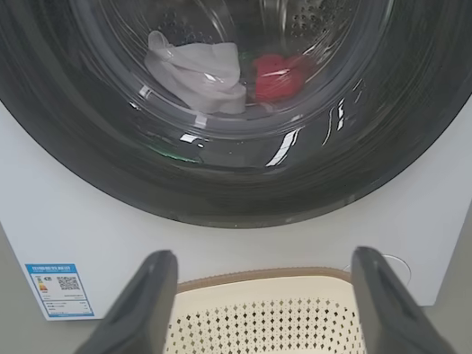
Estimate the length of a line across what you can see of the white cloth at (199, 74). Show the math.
Physical span ~ 11.3 cm
Edges: (145, 66), (239, 81)
Span in the image = sqrt((239 - 145)**2 + (81 - 66)**2) = 95 px
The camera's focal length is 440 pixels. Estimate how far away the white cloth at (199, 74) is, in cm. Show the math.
Distance from the camera = focal length * physical span / span in the image = 440 * 11.3 / 95 = 52.3 cm
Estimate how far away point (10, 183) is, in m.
0.519
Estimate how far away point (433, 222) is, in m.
0.579
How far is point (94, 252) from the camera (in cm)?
58.7
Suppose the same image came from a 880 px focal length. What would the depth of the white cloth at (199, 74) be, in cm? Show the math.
Distance from the camera = focal length * physical span / span in the image = 880 * 11.3 / 95 = 104.7 cm
